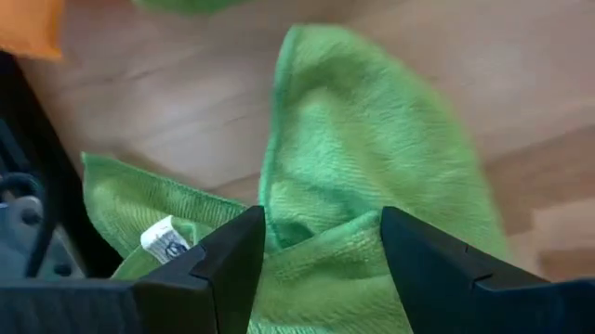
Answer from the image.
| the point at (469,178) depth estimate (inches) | 5 |
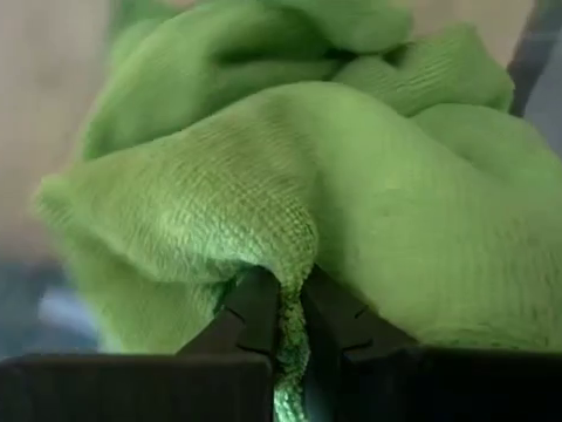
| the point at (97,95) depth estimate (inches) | 8 |
